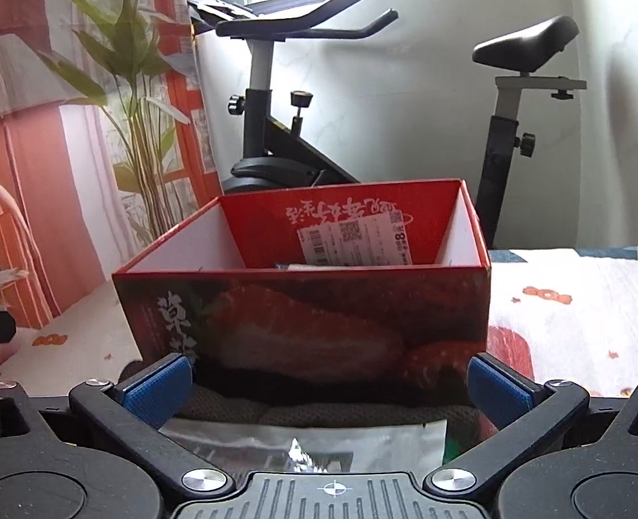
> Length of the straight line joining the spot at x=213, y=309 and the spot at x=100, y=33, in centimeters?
62.0
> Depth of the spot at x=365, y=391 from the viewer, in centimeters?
33.1
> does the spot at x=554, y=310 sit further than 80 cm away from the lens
No
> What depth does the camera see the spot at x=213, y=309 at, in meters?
0.332
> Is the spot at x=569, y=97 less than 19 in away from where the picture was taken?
No
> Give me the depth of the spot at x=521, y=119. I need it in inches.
42.1
